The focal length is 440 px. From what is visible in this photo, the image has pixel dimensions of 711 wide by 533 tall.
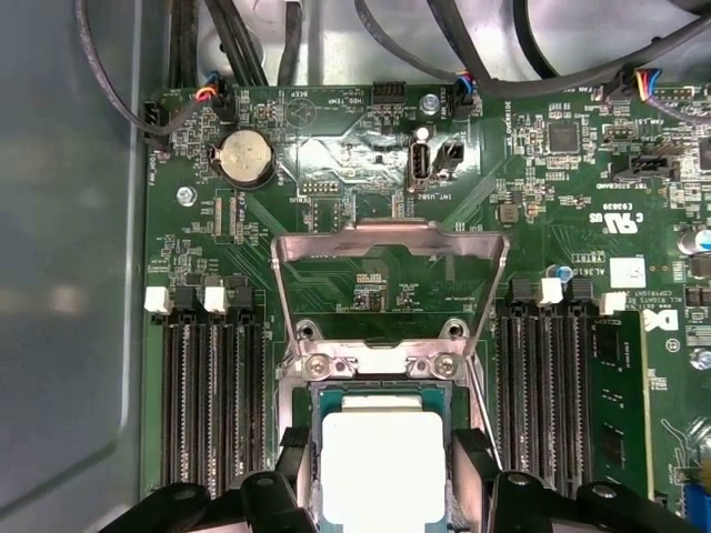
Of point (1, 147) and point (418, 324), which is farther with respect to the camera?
point (418, 324)

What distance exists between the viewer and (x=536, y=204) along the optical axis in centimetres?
16.8

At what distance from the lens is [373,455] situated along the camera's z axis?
15.3 centimetres

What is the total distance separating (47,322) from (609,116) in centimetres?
20.6

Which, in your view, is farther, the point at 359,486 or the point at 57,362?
the point at 359,486

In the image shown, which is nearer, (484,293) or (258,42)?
(484,293)

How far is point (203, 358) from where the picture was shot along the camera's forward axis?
0.530ft

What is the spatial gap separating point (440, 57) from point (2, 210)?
166 millimetres

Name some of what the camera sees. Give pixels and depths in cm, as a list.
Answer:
- green motherboard (357, 167): 17.0 cm
- cpu cover (389, 234): 16.5 cm
- coin cell battery (244, 158): 16.5 cm

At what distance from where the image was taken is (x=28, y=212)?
0.374ft

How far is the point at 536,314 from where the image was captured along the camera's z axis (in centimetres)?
16.0

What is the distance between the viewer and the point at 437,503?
152 millimetres

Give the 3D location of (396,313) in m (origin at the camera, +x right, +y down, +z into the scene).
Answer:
(0.015, 0.016, 0.166)

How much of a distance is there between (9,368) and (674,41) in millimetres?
231

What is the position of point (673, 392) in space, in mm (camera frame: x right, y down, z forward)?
(119, 45, 163)

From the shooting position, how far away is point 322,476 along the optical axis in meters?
0.153

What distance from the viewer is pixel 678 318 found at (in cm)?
16.4

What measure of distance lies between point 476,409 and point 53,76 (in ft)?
0.566
